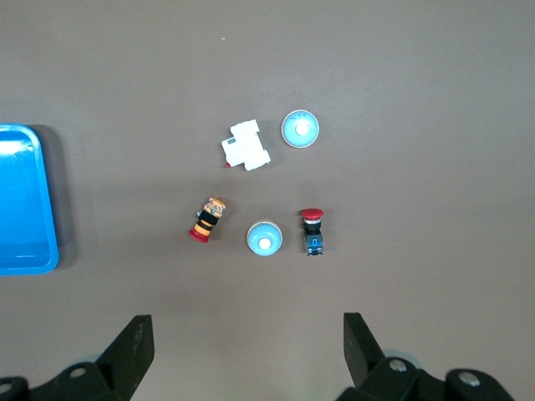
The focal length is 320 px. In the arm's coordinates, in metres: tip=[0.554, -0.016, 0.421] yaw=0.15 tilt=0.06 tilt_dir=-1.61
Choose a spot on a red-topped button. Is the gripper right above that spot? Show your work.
Red-topped button: pixel (313, 215)
Spot straight below the gripper: (263, 193)
Error right in the picture ≈ 0.086 m
Error up in the picture ≈ -0.035 m
Picture right, in the arm's axes = (cos(yaw), sin(yaw)) = (cos(0.15), sin(0.15)) = (0.989, 0.149)
Picture up, in the arm's axes = (-sin(yaw), cos(yaw)) = (-0.149, 0.989)
Move = error right × picture right + error up × picture up = 0.086 × (0.989, 0.149) + (-0.035) × (-0.149, 0.989) = (0.090, -0.022) m
New position = tip + move = (0.554, -0.016) + (0.090, -0.022) = (0.644, -0.038) m
Length of the move = √(0.090² + (-0.022)²) = 0.093 m
Lined up (within 0.02 m)? 0.093 ≥ 0.02, so no
